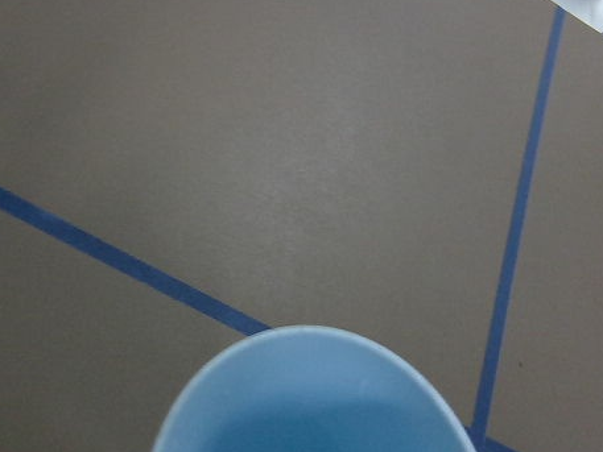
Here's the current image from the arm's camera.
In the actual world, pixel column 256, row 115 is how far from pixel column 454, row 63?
0.179 metres

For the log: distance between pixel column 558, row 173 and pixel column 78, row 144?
0.348 metres

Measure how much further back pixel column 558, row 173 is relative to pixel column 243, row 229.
0.133 metres

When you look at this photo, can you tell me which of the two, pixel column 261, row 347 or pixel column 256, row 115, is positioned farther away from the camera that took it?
pixel column 256, row 115

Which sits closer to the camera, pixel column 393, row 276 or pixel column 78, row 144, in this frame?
pixel column 78, row 144

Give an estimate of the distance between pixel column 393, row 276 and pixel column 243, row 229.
0.098 metres

